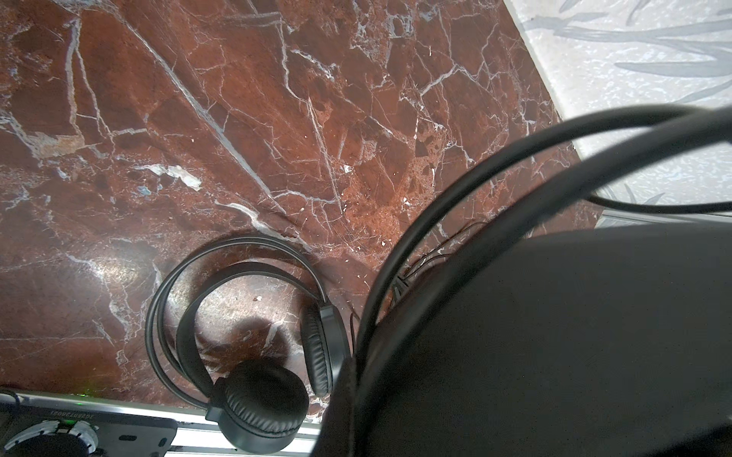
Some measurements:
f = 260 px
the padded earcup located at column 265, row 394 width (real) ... 9.7 centimeters
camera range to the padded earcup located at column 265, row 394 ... 29.0 centimeters
